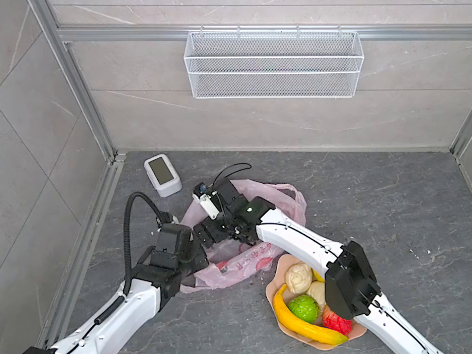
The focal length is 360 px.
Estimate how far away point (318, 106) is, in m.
1.128
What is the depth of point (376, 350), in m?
0.831
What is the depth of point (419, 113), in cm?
114.9
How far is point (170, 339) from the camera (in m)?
0.845
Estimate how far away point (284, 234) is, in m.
0.719
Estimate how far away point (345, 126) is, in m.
1.195
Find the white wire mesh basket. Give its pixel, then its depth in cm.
(215, 69), 90.1 cm
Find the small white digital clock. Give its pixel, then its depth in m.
(163, 176), 1.104 m
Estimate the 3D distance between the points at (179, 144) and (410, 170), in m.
0.780
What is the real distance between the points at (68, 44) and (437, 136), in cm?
115.0
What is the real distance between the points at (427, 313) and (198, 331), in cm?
55.3
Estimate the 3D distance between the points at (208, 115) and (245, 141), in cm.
16.0
